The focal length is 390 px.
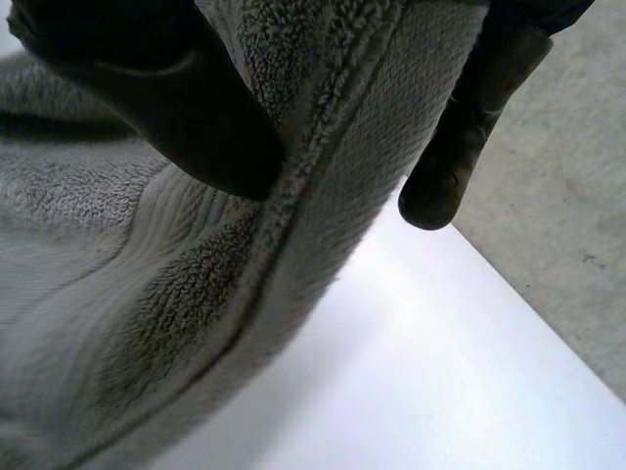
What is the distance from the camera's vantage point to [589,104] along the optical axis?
0.49 meters

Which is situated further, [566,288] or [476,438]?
[566,288]

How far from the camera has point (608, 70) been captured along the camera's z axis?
47.4cm

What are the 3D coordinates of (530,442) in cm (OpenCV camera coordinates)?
(21.8, 20.8, 37.7)

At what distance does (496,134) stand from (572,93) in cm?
10.3

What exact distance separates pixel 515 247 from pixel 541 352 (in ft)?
0.51

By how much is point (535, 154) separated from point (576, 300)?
217 mm

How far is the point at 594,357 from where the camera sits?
1.795 feet

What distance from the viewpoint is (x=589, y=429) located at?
1.456 feet

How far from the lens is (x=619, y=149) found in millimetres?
484

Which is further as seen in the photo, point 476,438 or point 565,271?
point 565,271

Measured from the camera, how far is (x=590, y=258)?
1.730ft

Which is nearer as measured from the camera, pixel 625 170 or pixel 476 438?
pixel 476 438

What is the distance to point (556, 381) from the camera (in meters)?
0.48

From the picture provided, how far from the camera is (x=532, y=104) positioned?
0.53 meters

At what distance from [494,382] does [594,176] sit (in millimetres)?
308

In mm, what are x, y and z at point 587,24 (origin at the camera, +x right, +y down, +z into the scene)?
(348, -259, 479)

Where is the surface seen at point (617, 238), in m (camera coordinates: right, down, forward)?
(0.407, 0.009, 0.503)

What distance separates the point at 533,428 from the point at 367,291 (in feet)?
0.72

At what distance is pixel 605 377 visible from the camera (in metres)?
0.54

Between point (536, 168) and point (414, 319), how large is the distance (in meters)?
0.30
